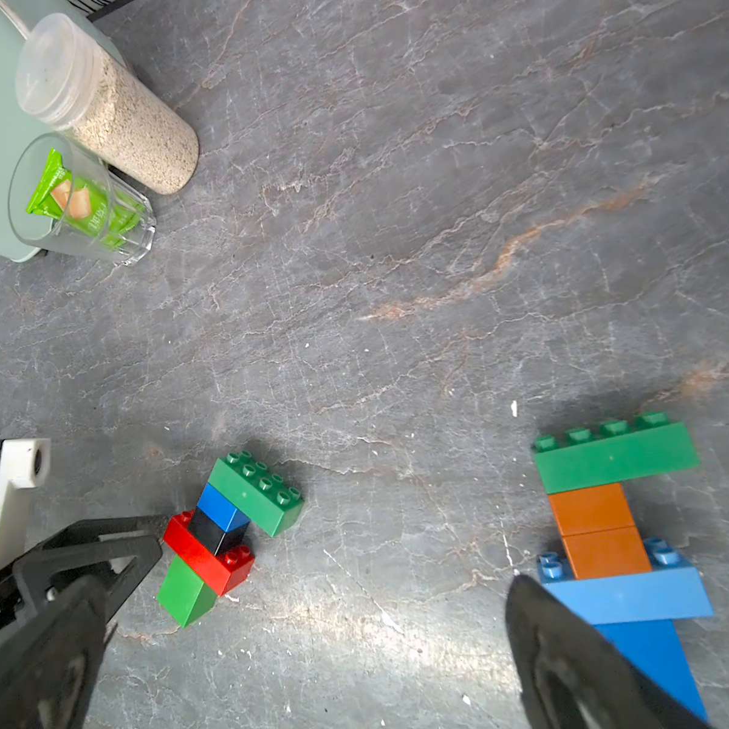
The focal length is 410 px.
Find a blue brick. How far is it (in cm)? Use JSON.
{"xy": [214, 505], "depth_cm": 29.6}
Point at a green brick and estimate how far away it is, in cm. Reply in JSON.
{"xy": [627, 451], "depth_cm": 19.5}
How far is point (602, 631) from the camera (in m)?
0.194
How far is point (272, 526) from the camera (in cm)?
27.5
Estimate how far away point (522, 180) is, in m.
0.253
